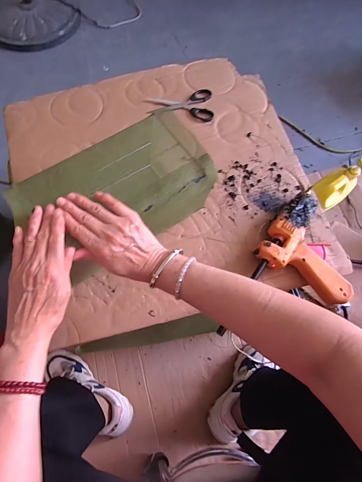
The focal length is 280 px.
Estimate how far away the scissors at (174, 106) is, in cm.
62.6
